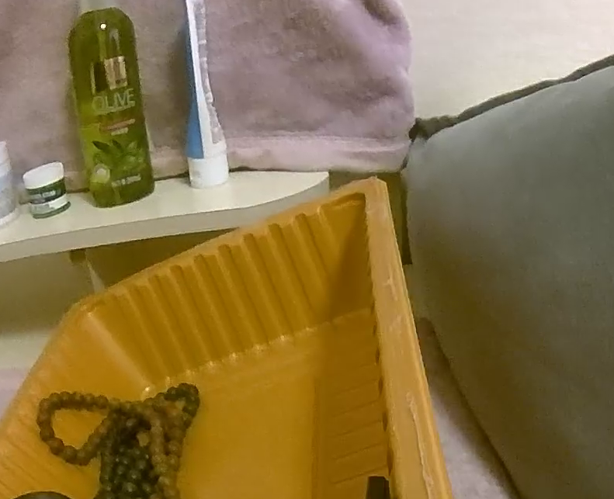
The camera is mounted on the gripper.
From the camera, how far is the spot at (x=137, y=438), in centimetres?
The camera is 27.0 centimetres from the spot at (x=137, y=438).
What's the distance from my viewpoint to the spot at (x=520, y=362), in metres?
Estimated at 0.231 metres.
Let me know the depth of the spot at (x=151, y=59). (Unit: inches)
15.0 inches from the camera.
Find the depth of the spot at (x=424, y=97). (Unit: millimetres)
The spot at (x=424, y=97) sits about 439 millimetres away.
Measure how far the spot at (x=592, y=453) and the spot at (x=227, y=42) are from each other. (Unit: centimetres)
The distance is about 33.1 centimetres.
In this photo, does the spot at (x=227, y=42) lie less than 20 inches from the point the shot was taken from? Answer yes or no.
Yes
